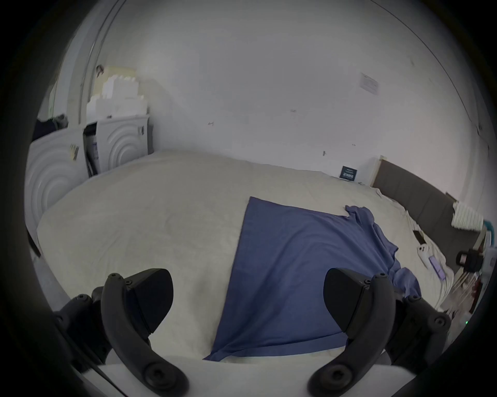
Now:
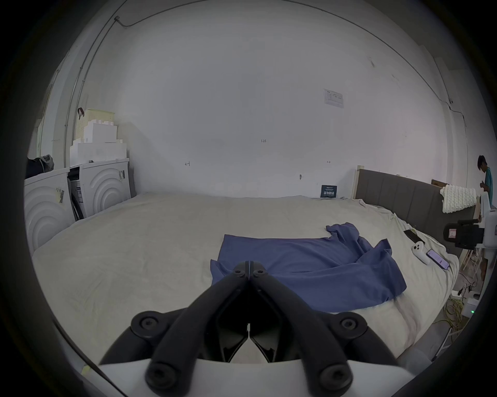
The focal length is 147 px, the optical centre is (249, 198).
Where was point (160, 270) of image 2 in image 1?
[184, 227]
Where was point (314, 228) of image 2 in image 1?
[334, 205]
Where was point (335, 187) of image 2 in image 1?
[355, 171]
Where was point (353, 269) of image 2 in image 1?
[367, 251]
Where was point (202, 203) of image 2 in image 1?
[223, 164]
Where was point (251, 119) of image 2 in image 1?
[283, 87]
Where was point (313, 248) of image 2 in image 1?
[333, 224]
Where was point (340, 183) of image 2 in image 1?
[361, 168]
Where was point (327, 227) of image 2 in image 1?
[346, 207]
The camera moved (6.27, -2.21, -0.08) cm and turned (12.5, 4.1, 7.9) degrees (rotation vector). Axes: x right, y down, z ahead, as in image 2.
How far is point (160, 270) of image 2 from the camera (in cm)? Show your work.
In image 1: (184, 227)
Lens distortion: too large to triangulate
Depth by eye ≈ 33.6 cm
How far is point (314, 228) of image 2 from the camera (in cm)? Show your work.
In image 1: (334, 205)
Lens distortion: too large to triangulate
Depth by eye ≈ 63.5 cm
